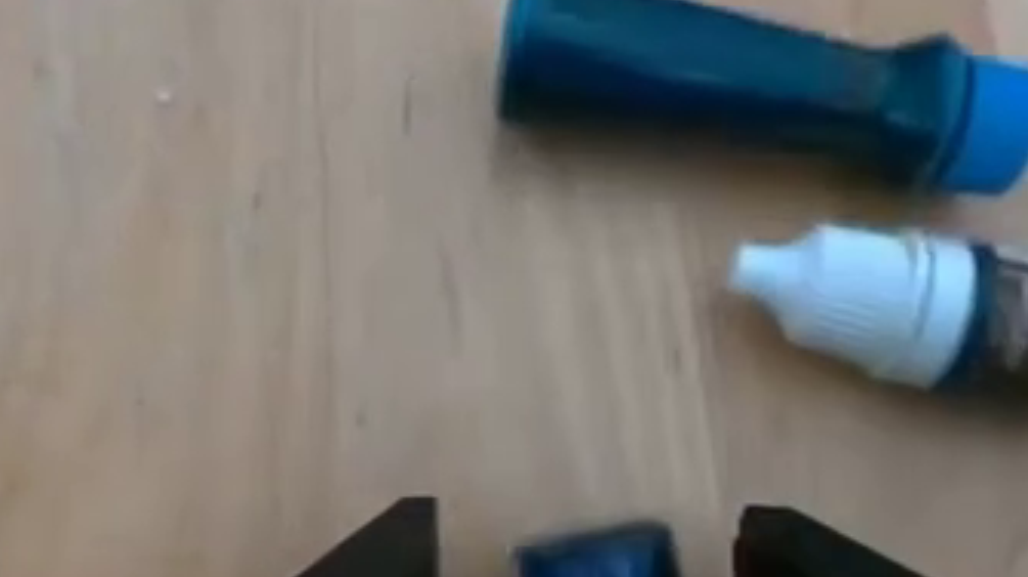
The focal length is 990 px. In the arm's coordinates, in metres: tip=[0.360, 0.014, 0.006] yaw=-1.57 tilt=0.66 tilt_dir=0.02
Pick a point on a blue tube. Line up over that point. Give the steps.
Blue tube: at (922, 112)
Where the gripper would land: (582, 535)
Error right in the picture ~ 0.041 m
Error up in the picture ~ 0.048 m
Picture right, in the arm's axes = (cos(yaw), sin(yaw)) = (cos(-1.57), sin(-1.57)) = (0.001, -1.000)
Picture up, in the arm's axes = (-sin(yaw), cos(yaw)) = (1.000, 0.001)
Move = error right * picture right + error up * picture up = 0.041 * (0.001, -1.000) + 0.048 * (1.000, 0.001) = (0.048, -0.041) m
New position = tip + move = (0.360, 0.014) + (0.048, -0.041) = (0.408, -0.027) m
Distance to move = sqrt(0.048**2 + (-0.041)**2) = 0.063 m
Lined up to begin with (within 0.02 m)? 0.063 >= 0.02, so no
